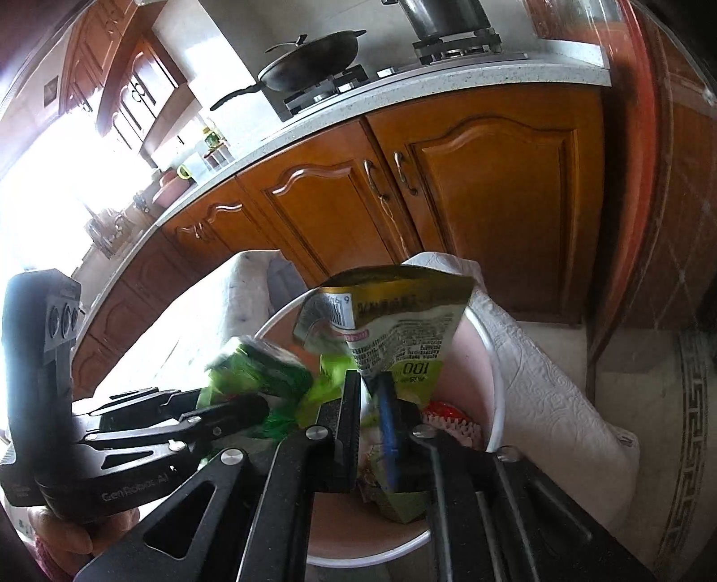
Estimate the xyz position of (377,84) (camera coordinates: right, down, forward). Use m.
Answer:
(0.028, -0.453, 0.424)

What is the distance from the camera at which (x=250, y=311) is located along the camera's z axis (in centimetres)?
32.3

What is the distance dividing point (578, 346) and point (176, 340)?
3.270 feet

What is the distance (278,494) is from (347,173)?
2.068 feet

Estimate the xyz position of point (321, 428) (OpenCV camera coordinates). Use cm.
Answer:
(-1.3, 3.8, 8.1)

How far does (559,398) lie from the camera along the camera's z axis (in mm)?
281

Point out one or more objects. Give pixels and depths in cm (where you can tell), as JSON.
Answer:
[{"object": "yellow-green drink pouch", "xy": [395, 323]}, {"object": "pale worktop", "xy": [448, 81], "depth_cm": 31.3}, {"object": "black pan", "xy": [314, 63]}]

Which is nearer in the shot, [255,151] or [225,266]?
[225,266]

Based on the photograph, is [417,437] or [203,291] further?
[203,291]

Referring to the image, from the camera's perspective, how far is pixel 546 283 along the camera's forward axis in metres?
0.613

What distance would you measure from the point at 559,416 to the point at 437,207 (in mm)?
486

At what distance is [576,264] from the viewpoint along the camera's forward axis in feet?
1.699

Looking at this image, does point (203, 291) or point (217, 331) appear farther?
point (203, 291)

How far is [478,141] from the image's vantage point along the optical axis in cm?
40.7

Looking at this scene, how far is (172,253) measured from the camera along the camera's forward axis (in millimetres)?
1262

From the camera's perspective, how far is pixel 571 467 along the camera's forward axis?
0.221m

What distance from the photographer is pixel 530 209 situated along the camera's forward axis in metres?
0.474

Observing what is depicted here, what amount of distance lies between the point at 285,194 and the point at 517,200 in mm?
585
